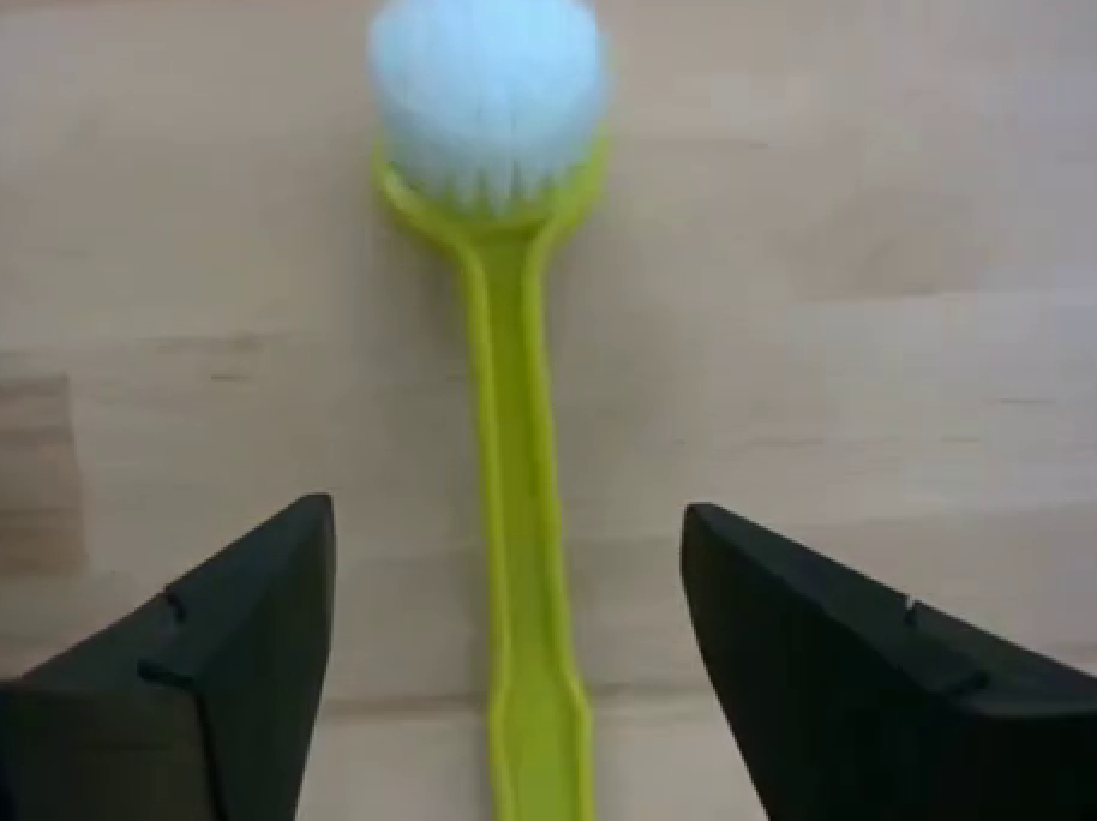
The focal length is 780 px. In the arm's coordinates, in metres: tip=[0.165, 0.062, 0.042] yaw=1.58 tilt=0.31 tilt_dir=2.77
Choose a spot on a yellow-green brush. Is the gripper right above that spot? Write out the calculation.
Yellow-green brush: pixel (502, 440)
Spot straight below the gripper: (474, 480)
Error right in the picture ≈ 0.005 m
Error up in the picture ≈ 0.007 m
Picture right, in the arm's axes = (cos(yaw), sin(yaw)) = (cos(1.58), sin(1.58)) = (-0.009, 1.000)
Picture up, in the arm's axes = (-sin(yaw), cos(yaw)) = (-1.000, -0.009)
Move = error right × picture right + error up × picture up = 0.005 × (-0.009, 1.000) + 0.007 × (-1.000, -0.009) = (-0.007, 0.005) m
Goal = tip + move = (0.165, 0.062) + (-0.007, 0.005) = (0.158, 0.067) m
Length of the move = √((-0.007)² + 0.005²) = 0.009 m
Lined up (within 0.02 m)? 0.009 < 0.02, so yes
